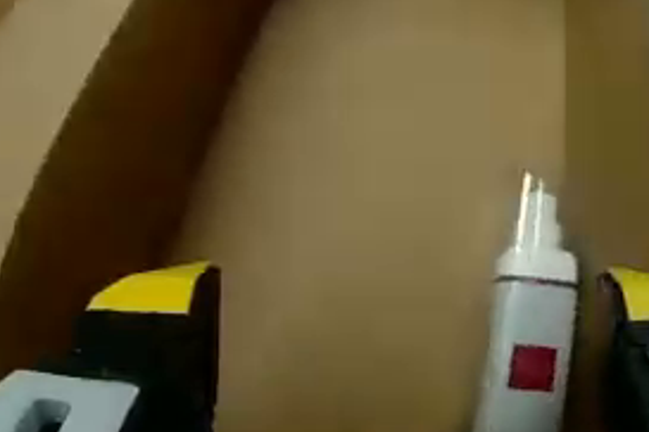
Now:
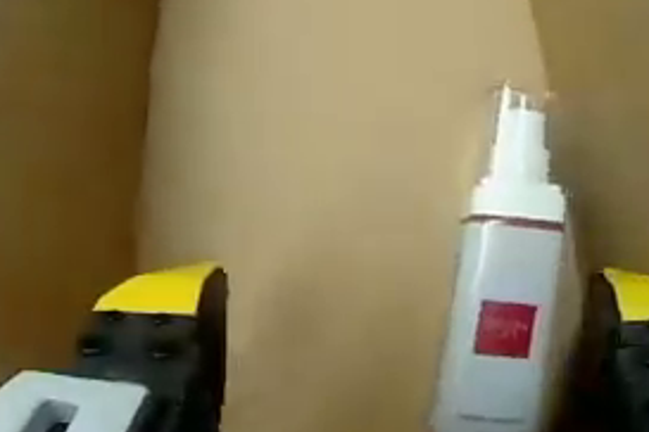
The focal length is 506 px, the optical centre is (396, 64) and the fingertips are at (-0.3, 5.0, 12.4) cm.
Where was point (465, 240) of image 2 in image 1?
[496, 295]
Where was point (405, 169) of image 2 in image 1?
[434, 227]
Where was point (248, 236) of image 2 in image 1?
[293, 249]
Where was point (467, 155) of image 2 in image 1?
[484, 226]
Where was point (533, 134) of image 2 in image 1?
[548, 212]
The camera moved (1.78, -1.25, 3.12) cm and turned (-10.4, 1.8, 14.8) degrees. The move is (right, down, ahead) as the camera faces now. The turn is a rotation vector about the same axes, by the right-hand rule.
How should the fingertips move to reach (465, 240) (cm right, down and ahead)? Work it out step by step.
Same point in image 1: (496, 295)
Lens distortion: too large to triangulate
Depth ~ 12.6 cm
Right of the camera ~ 1.8 cm
Down from the camera ~ 4.6 cm
From the fingertips = (right, down, depth) - fingertips = (1.8, 4.6, 12.6) - (-0.3, 5.0, 12.4) = (2.1, -0.4, 0.2) cm
Between the fingers? maybe
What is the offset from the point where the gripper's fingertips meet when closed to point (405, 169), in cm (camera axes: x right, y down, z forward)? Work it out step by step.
Same point in image 1: (434, 227)
Lens distortion: small
Without the rotation = (434, 227) rotated by (10.4, -1.8, -14.8) degrees = (444, 119)
Parallax in y = 119 - 169 = -50 px
Pixels from centre = 119 - 64 = 55 px
Depth = (focal length * move down - pixels from centre * move ahead) / parallax = (506 * (-1.25) - 55 * 3.12) / (-50) = (-632.5 - 171.6) / (-50) = -804.1 / (-50) = 16.1 cm
Right of the camera = (x - centre x) * depth / focal length = (405 - 396) * 16.1 / 506 = 0.3 cm
Down from the camera = (y - centre y) * depth / focal length = (169 - 64) * 16.1 / 506 = 3.3 cm
From the fingertips = (right, down, depth) - fingertips = (0.3, 3.3, 16.1) - (-0.3, 5.0, 12.4) = (0.6, -1.7, 3.7) cm
Between the fingers? no
